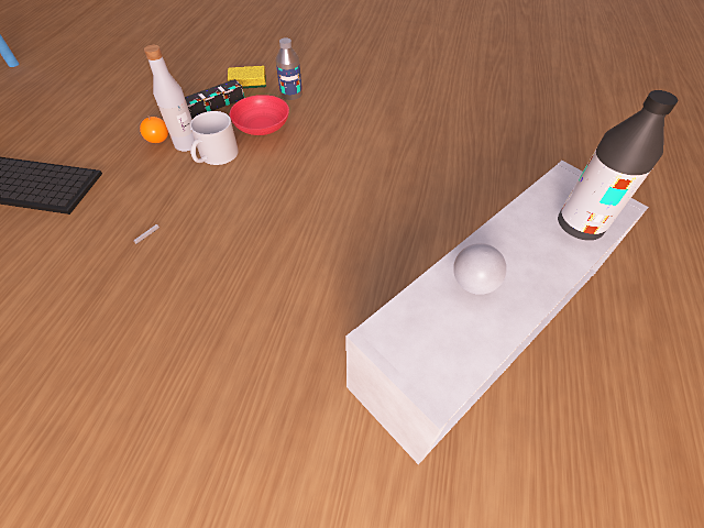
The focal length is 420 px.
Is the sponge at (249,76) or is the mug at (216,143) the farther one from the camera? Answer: The sponge.
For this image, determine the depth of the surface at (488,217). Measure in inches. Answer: 35.1in.
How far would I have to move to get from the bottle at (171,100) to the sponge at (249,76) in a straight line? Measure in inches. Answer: 12.7in.
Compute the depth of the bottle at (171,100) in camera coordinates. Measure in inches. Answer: 35.9in.
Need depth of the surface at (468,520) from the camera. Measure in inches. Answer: 22.0in.
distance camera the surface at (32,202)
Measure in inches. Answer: 35.0in.
